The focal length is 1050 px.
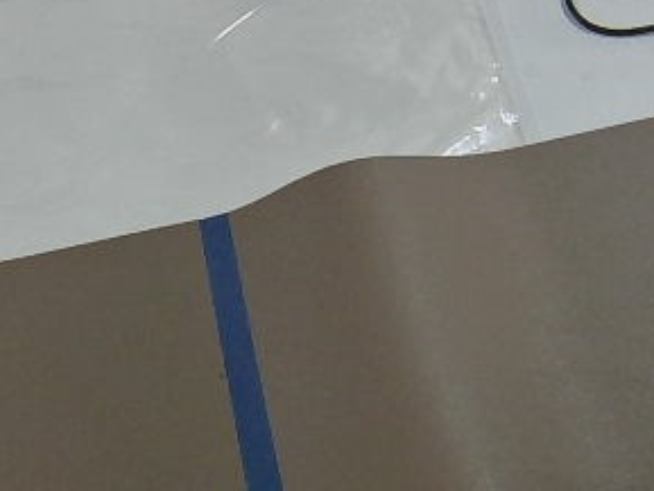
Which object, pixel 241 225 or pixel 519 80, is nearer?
pixel 241 225

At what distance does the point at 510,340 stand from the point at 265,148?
23.6cm

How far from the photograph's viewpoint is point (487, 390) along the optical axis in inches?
12.02

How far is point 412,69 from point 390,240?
0.739 ft

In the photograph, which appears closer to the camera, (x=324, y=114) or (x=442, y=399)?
(x=442, y=399)

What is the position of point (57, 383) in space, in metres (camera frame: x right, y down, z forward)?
(-0.083, 0.042, 0.322)

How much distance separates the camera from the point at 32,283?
13.66 inches

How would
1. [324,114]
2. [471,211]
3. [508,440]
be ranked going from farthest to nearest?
[324,114] > [471,211] > [508,440]

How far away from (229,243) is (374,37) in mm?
246

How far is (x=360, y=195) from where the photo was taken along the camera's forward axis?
1.154 ft

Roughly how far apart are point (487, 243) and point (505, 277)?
0.015 m

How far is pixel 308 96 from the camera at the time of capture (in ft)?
1.775

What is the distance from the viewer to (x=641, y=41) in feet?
1.791

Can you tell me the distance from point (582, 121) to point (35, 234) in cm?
26.7

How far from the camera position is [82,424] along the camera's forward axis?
0.312 meters

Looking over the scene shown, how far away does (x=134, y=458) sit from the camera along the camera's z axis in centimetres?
30.3

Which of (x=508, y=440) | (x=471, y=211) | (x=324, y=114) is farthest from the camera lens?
(x=324, y=114)

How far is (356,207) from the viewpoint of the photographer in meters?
0.349

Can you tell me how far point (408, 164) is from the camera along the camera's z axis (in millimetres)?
359

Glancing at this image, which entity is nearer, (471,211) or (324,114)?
(471,211)

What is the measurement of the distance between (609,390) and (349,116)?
26.1cm

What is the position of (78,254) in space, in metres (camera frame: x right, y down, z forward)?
(-0.083, 0.003, 0.353)

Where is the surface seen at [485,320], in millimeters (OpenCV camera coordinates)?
(48, 23, 320)
